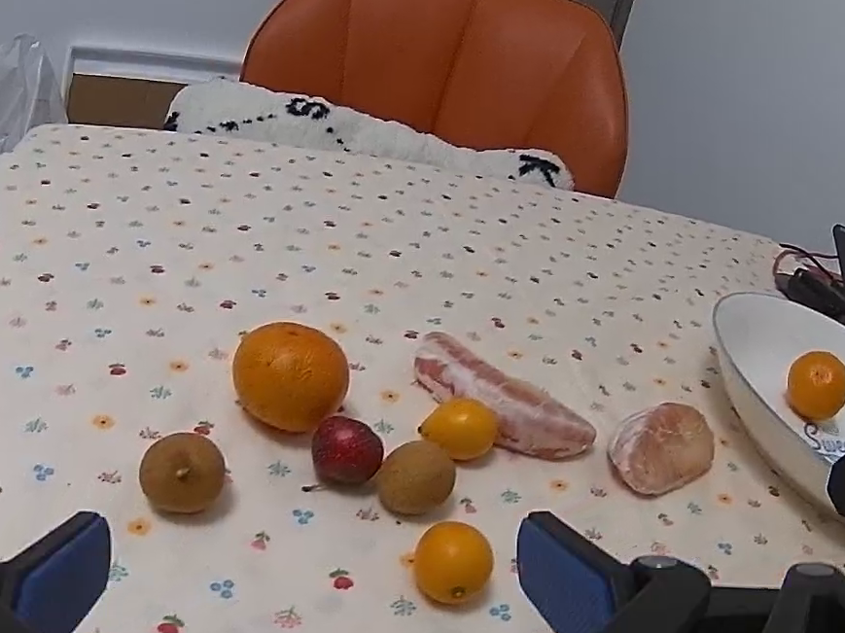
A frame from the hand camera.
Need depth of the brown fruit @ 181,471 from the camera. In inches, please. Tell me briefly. The brown fruit @ 181,471 appears at a camera distance of 8.6 in.
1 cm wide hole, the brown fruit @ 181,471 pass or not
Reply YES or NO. NO
